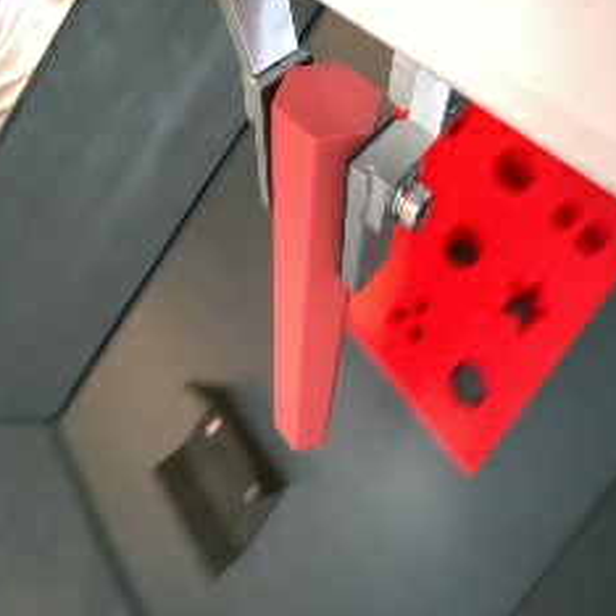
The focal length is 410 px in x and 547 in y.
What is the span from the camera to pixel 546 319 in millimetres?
352

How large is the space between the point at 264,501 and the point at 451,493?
0.649 feet

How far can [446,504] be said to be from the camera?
15.86 inches

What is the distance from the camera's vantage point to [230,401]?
0.487 m

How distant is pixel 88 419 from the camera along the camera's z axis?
56.4cm

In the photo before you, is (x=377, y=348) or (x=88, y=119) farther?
(x=88, y=119)

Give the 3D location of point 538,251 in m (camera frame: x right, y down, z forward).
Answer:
(0.203, -0.037, 0.361)

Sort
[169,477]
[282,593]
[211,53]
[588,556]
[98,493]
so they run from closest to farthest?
[588,556], [282,593], [169,477], [211,53], [98,493]

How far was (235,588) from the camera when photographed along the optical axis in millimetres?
462

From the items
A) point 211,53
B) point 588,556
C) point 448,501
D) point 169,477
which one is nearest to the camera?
point 588,556

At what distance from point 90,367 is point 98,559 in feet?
0.626

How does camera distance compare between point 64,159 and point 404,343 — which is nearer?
point 404,343

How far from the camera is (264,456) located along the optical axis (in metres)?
0.457

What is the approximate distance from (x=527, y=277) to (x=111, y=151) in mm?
481

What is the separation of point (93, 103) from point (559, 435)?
1.893 feet

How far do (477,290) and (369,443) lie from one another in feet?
0.528

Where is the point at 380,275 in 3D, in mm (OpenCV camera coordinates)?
(71, -24, 404)

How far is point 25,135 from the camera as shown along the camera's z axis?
48.5 cm

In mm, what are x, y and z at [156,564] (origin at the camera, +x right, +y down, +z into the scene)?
(-185, 236, 499)

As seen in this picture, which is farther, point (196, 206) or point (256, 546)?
point (196, 206)

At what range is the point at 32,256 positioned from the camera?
1.702 feet

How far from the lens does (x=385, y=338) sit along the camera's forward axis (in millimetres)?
395
